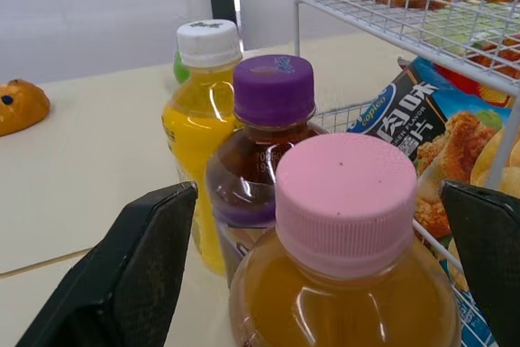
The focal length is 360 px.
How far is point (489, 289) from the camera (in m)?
0.079
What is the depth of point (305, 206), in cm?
6.5
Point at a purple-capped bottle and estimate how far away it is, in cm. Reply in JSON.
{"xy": [275, 108], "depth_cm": 12.2}
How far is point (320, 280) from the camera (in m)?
0.078
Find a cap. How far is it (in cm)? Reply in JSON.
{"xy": [347, 185], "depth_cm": 6.9}
